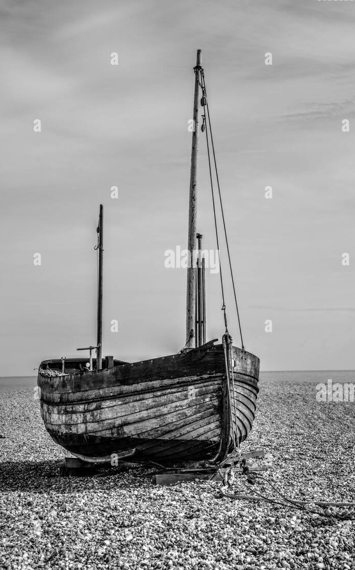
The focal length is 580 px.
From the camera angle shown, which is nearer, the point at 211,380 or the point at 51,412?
the point at 211,380

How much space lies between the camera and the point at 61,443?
44.9ft

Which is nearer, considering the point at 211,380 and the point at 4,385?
the point at 211,380

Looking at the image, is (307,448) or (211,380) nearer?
(211,380)

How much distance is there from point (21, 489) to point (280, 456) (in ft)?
21.6

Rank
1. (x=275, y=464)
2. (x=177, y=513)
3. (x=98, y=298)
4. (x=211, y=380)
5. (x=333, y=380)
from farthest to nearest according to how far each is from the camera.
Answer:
(x=333, y=380)
(x=98, y=298)
(x=275, y=464)
(x=211, y=380)
(x=177, y=513)

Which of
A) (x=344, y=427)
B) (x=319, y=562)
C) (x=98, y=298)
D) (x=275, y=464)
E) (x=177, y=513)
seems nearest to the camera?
(x=319, y=562)

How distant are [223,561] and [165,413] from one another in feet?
14.9

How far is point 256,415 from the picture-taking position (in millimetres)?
26069

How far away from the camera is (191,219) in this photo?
13.5m

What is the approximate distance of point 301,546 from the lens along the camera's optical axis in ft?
25.9

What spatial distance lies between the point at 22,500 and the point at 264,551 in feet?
16.7

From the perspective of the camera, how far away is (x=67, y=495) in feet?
36.2

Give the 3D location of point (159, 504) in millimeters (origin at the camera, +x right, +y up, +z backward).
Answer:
(-311, -3809, -10127)

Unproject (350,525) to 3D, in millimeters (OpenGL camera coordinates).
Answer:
(2600, -3626, -8725)

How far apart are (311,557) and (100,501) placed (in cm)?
433

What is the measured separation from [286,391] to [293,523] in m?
31.9

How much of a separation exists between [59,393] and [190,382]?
11.4 feet

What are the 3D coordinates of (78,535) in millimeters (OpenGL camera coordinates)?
(-1434, -3645, -8529)

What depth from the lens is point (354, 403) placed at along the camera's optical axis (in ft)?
102

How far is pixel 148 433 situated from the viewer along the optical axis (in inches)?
469

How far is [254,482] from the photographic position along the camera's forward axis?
11.8 meters

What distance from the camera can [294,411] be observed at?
2744 cm
